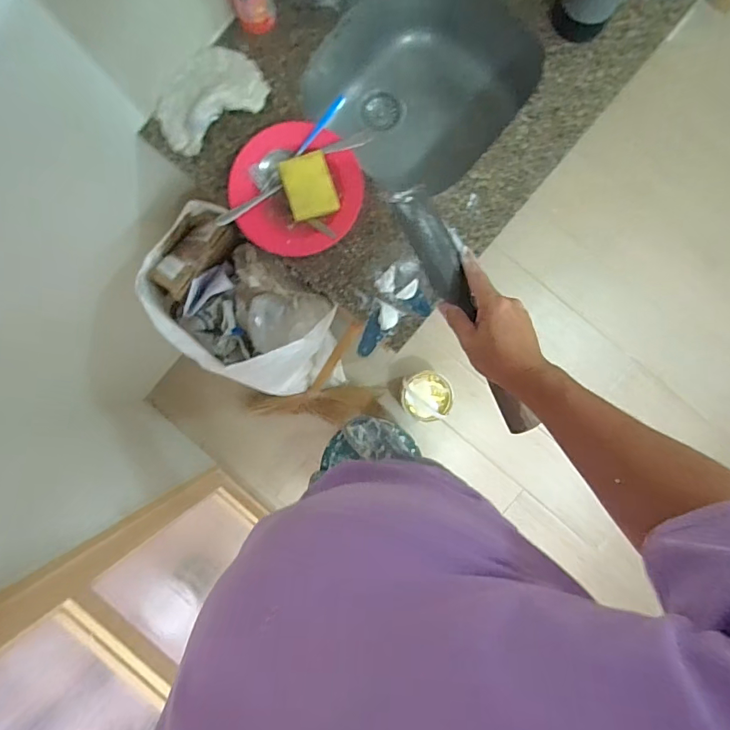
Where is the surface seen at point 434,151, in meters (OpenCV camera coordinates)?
(0.153, -0.473, 1.041)

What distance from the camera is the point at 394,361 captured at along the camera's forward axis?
5.271 ft

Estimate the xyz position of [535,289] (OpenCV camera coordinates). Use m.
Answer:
(0.594, -0.265, 1.640)

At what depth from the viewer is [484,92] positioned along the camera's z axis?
0.945 metres

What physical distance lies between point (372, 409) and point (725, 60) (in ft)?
5.189

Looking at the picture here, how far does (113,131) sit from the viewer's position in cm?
95.1

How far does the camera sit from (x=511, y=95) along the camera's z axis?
36.37 inches

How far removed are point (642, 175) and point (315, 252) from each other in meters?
1.498

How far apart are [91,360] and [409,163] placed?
0.859 m

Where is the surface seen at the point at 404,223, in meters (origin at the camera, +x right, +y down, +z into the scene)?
(0.047, -0.166, 0.551)

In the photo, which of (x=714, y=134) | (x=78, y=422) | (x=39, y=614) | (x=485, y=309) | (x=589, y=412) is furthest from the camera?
(x=714, y=134)

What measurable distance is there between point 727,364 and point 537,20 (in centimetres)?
157.7

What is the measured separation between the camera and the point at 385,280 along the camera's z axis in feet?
2.600

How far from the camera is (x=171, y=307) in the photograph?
3.493ft

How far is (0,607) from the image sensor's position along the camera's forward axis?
2.312ft

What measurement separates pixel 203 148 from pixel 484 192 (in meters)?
0.478

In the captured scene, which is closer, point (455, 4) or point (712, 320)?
point (455, 4)

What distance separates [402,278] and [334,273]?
115 mm

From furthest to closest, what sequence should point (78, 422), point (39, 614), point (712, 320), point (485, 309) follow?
point (712, 320) → point (78, 422) → point (39, 614) → point (485, 309)

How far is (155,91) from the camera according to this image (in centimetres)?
78.0

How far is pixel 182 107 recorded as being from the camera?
0.785 m

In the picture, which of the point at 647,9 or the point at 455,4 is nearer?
the point at 647,9

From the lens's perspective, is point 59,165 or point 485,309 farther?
point 59,165
